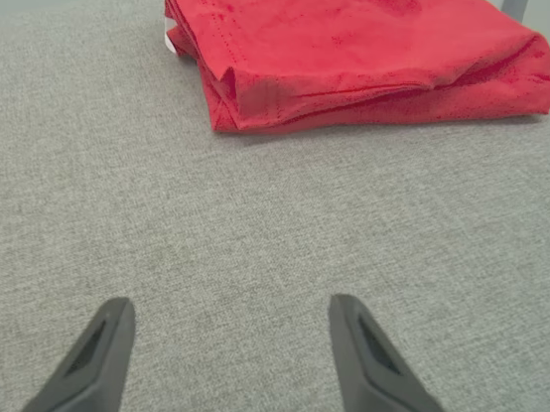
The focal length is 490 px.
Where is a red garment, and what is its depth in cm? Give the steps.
Location: (335, 36)
Edge pixels: (171, 41), (511, 19)
Span in the image = sqrt((511 - 171)^2 + (41 - 19)^2) = 341 px
Actual span: about 17.1 cm
Distance = focal length * actual span / span in the image = 490 * 17.1 / 341 = 24.6 cm
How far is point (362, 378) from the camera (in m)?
0.087
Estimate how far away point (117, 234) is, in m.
0.188
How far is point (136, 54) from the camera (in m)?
0.278
